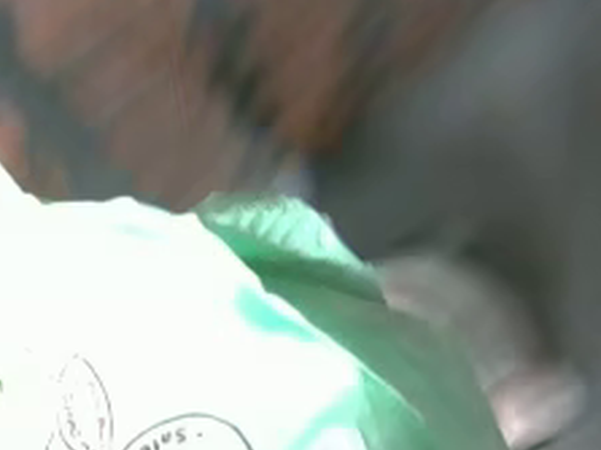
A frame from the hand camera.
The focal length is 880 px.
For this image, determine the depth of pixel (553, 22). Give it in cm. About 26.2 cm
Depth reading at pixel (384, 144) in cm? About 25.6 cm
At what distance from the camera does pixel (524, 262) appear in cm? About 24.9 cm
Need depth of pixel (128, 66) from the camera. Give it in cm. About 16.5 cm
Next, the distance between pixel (384, 144) and pixel (128, 66). Give it in cm. About 10.7 cm
Find the distance between pixel (262, 1) and the camera. Give it in cm. About 18.0 cm
Given 38 cm, is pixel (394, 33) nearer the camera than that? Yes
How far away does pixel (540, 95) sit from the point where this was shot in cm? About 25.8 cm
